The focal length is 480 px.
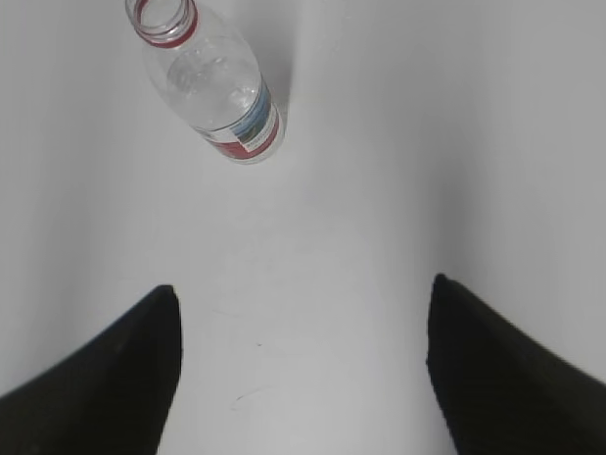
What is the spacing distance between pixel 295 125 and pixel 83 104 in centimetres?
20.5

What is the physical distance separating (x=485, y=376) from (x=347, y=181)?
0.34 metres

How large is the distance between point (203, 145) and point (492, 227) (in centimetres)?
27.0

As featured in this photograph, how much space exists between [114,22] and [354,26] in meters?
0.23

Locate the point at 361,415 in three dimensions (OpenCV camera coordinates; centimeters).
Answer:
(4.9, 15.7, 41.1)

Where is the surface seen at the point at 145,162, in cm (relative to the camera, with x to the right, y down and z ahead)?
(-14.7, -6.1, 45.0)

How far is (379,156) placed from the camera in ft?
1.41

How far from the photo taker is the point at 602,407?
0.07 m

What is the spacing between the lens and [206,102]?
28.8 cm

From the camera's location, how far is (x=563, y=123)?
0.42 m

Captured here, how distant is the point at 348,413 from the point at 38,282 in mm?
301

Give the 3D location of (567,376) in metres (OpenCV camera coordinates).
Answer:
(0.042, 0.024, 0.078)

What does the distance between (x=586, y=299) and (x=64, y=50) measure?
52.6 centimetres

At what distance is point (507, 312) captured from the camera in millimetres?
407

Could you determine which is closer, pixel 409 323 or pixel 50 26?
pixel 409 323

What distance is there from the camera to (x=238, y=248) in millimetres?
434

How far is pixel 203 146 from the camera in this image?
446 mm

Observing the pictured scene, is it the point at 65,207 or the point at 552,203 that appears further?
the point at 65,207

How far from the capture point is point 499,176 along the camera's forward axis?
1.370 feet

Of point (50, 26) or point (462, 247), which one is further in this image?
point (50, 26)

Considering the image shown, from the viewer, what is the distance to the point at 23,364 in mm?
443
